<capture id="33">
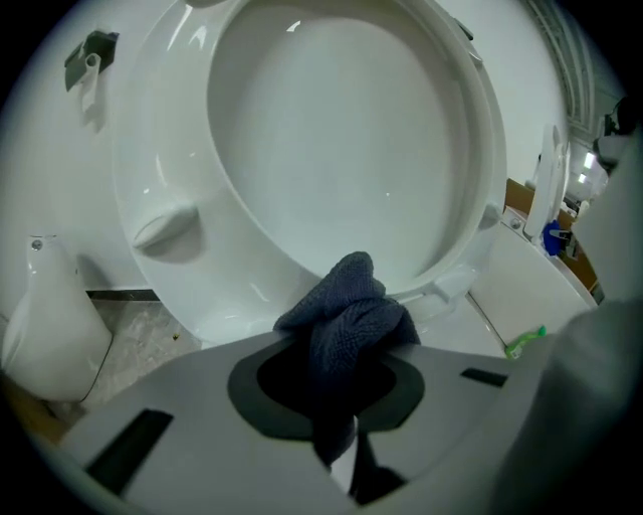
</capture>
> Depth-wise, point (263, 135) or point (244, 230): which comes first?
point (263, 135)
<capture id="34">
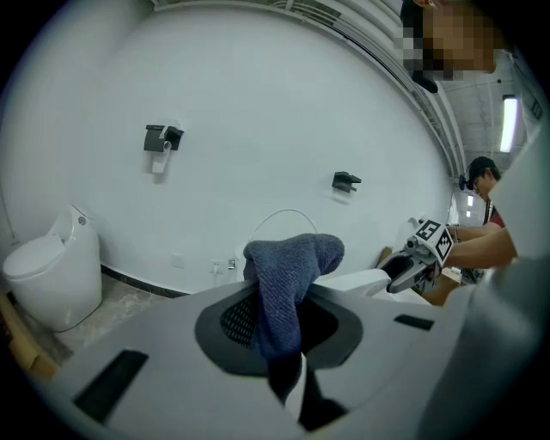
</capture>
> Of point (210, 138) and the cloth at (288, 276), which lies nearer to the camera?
the cloth at (288, 276)
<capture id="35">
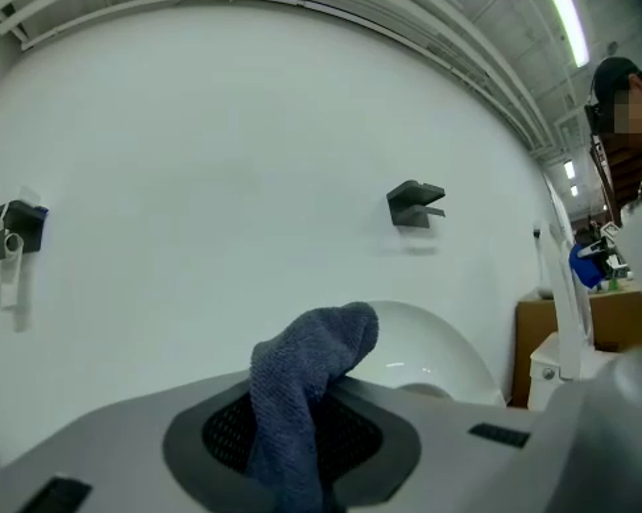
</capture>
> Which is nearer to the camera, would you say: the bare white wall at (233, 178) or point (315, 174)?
the bare white wall at (233, 178)
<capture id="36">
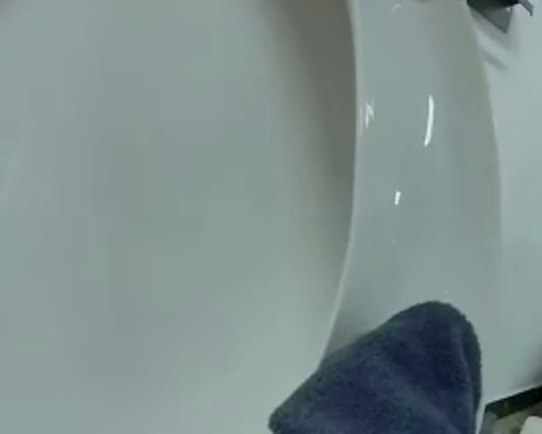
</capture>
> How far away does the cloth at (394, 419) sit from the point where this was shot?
6.4 centimetres
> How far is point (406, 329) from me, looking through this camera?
8.4 centimetres
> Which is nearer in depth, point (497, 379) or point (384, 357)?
point (384, 357)
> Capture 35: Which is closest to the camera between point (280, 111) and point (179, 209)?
point (179, 209)
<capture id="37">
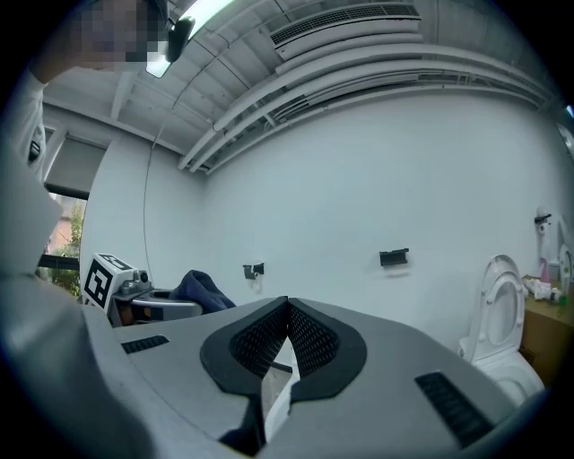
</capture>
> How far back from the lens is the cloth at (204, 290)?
16.7 centimetres
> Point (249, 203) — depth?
137.8 centimetres
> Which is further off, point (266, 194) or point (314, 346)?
point (266, 194)
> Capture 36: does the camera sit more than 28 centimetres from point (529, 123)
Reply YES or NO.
YES
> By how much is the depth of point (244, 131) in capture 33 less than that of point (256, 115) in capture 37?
97.2 centimetres
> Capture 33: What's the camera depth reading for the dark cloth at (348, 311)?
8.2 centimetres
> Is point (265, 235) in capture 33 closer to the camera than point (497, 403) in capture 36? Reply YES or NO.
YES
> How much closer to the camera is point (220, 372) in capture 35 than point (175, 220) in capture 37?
111.7 centimetres
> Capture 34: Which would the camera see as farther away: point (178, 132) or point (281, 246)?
point (178, 132)
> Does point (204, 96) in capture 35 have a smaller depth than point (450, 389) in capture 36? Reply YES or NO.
NO
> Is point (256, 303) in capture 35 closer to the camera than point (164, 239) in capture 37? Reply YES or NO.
YES
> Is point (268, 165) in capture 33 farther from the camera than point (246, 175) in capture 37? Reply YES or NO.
NO
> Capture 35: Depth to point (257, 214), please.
42.4 centimetres
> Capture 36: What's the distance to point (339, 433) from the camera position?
6.5 centimetres
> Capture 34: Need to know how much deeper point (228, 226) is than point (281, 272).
63.6 centimetres
